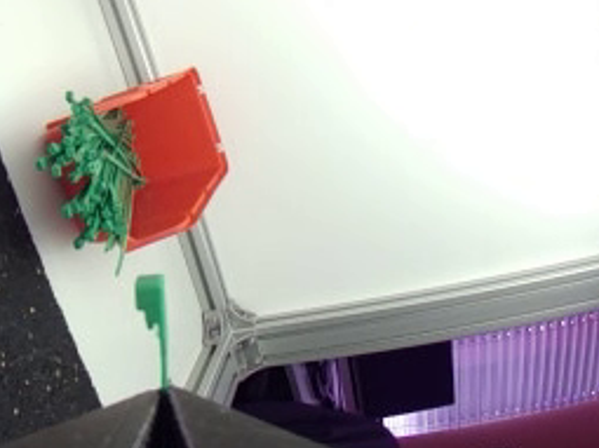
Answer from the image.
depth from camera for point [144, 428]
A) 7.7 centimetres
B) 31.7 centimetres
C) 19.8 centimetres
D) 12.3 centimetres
A
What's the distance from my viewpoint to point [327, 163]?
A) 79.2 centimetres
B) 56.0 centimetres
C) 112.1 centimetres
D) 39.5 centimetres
A
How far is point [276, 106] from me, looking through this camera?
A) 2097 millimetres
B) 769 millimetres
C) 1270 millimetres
B
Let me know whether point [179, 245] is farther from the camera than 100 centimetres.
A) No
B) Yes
A
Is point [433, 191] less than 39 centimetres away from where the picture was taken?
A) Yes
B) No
B
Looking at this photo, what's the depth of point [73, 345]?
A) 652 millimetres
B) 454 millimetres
B
